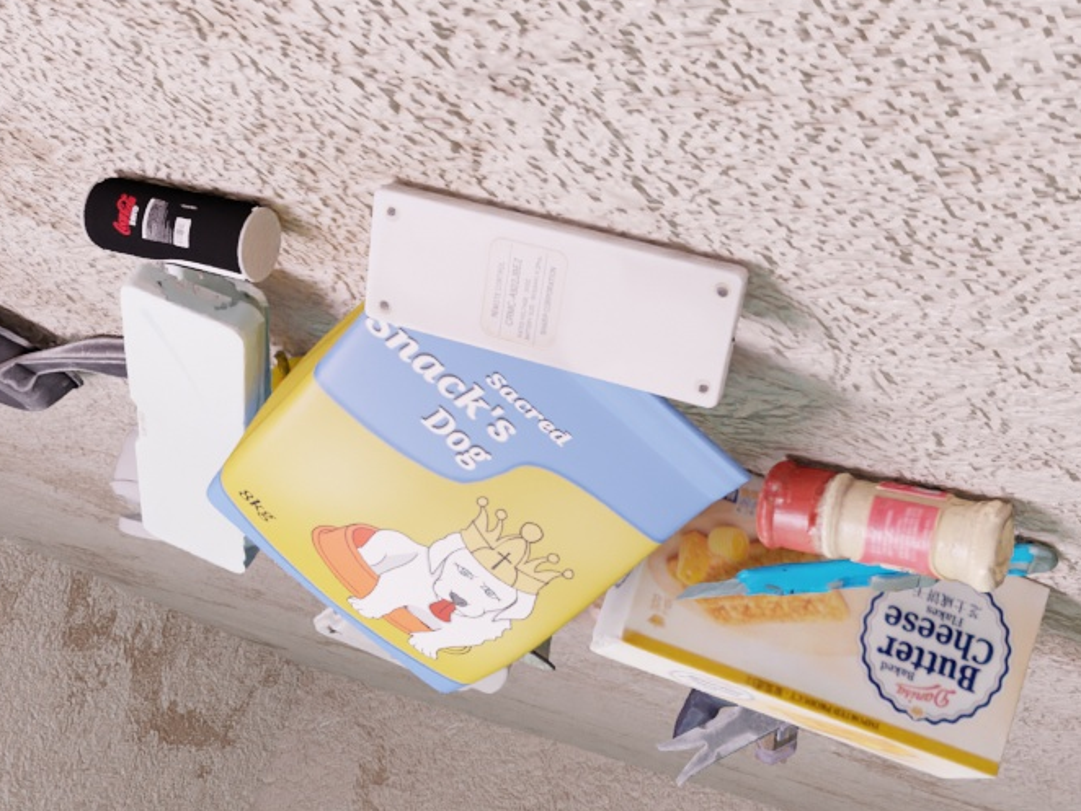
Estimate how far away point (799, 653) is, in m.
0.731
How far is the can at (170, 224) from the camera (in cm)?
62.1
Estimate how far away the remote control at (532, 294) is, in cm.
53.1
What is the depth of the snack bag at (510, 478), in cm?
63.5
